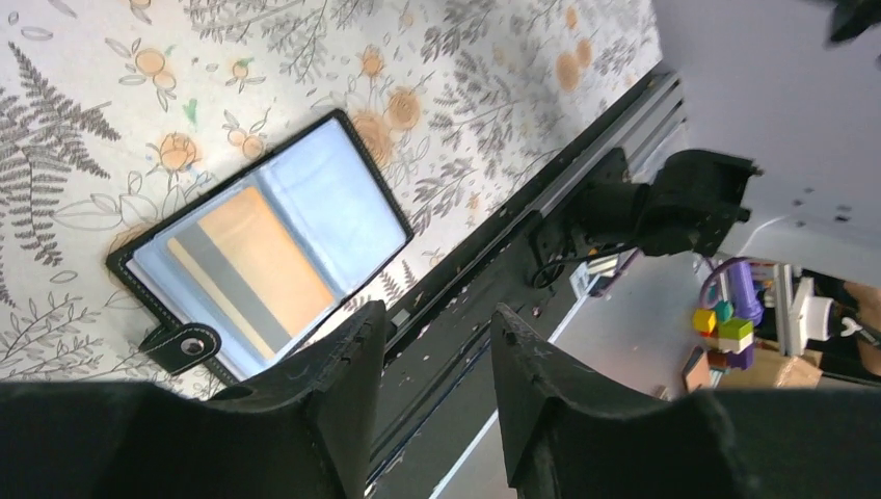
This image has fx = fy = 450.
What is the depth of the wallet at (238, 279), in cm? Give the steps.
Actual size: about 16.5 cm
Edges: (145, 340), (386, 184)
Size in pixels = sqrt((386 - 145)^2 + (340 - 184)^2) = 287 px
Distance = focal length * actual size / size in pixels = 450 * 16.5 / 287 = 25.9 cm
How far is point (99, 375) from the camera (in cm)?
21.2
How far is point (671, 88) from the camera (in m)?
0.630
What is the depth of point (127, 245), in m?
0.215
